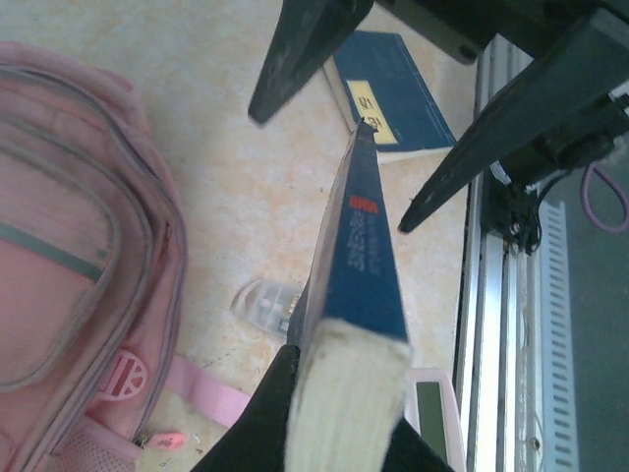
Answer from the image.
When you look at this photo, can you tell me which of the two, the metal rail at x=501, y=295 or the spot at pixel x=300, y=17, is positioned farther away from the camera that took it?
the metal rail at x=501, y=295
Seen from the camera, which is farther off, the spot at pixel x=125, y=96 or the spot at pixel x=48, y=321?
the spot at pixel x=125, y=96
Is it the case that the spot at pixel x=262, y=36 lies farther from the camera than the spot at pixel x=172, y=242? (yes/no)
yes
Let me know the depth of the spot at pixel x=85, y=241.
0.274 m
